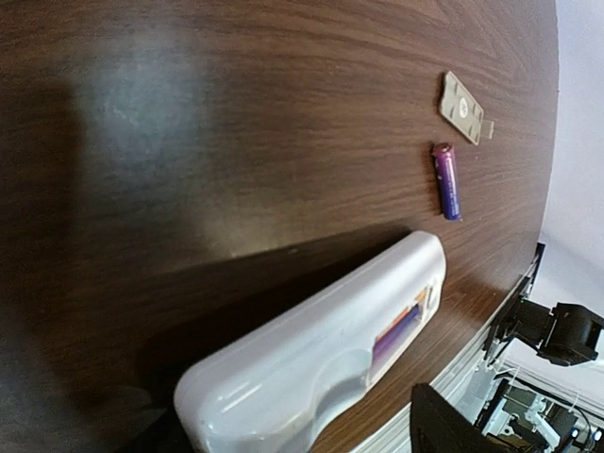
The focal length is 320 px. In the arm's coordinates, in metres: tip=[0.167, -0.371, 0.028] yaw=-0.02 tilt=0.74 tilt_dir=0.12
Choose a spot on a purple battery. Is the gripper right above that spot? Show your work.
Purple battery: at (444, 151)
Spot straight below the gripper: (270, 364)
Offset right in the image ≈ 0.096 m
Offset up in the image ≈ 0.074 m
Image right, in the arm's axes = (cos(yaw), sin(yaw)) = (cos(-0.02), sin(-0.02)) = (1.000, -0.020)
Image up, in the arm's axes = (-sin(yaw), cos(yaw)) = (0.020, 1.000)
Move = offset right × image right + offset up × image up = 0.096 × (1.000, -0.020) + 0.074 × (0.020, 1.000) = (0.097, 0.072) m
New position = tip + move = (0.167, -0.371) + (0.097, 0.072) = (0.264, -0.299) m
Length of the move = √(0.097² + 0.072²) = 0.121 m
Lined up (within 0.02 m)? 0.121 ≥ 0.02, so no
